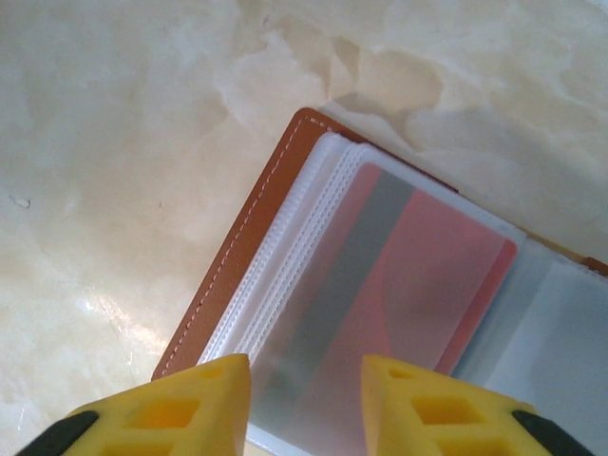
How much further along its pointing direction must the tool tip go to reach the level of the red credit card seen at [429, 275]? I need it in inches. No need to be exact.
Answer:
About 1 inch, forward only.
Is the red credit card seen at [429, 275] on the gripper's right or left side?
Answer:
My answer: right.
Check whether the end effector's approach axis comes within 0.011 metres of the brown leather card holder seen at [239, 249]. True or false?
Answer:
false
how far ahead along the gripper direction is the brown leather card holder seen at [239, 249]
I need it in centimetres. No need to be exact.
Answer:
4 centimetres.
